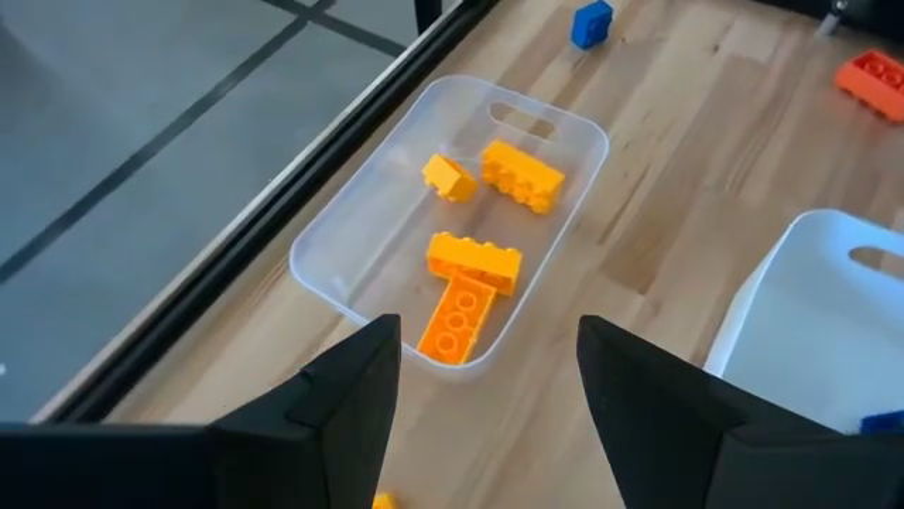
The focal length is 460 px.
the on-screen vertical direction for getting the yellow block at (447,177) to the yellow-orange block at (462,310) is down
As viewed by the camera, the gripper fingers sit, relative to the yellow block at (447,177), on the right.
